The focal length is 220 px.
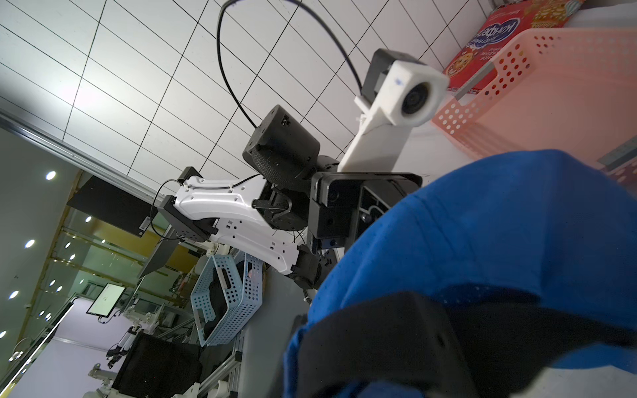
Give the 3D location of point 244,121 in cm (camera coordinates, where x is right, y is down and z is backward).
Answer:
(-19.6, -21.7, -66.6)

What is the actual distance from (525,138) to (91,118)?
1017mm

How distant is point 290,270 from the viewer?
1.728 ft

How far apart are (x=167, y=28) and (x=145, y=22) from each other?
46mm

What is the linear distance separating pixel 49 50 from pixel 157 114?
0.802 ft

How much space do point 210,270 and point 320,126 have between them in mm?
671

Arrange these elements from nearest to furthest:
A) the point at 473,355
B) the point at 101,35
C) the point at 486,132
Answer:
1. the point at 473,355
2. the point at 486,132
3. the point at 101,35

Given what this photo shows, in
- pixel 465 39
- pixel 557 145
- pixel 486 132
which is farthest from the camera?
pixel 465 39

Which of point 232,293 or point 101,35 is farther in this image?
point 232,293

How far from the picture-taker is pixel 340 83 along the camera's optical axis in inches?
25.53

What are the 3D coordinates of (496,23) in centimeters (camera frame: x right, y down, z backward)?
(45.4, -39.8, -54.0)

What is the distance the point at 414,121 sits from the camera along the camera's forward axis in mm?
141

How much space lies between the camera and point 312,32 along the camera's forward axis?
1.910ft

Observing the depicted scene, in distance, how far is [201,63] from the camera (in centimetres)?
58.5

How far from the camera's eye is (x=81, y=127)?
0.623 meters

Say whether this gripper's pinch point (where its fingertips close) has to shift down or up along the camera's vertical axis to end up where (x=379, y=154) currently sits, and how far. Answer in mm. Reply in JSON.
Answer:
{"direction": "up", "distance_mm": 82}

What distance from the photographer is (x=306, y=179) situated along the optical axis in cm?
24.4

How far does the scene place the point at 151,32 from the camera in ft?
1.781

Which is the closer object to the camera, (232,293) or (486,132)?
(486,132)

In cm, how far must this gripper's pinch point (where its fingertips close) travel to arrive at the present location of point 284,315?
68.7

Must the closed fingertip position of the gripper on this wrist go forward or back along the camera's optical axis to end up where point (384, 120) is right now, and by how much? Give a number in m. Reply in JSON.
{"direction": "forward", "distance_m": 0.054}

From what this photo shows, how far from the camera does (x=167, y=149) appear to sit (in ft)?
2.232

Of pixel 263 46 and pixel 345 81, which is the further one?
pixel 345 81

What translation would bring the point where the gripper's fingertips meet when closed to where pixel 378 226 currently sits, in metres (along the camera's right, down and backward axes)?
(0.030, -0.040, -0.003)

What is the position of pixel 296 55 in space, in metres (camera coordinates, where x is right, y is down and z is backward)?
(-0.035, -0.361, -0.603)

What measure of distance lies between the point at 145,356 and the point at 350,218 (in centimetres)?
257.2

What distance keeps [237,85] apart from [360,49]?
13.83 inches
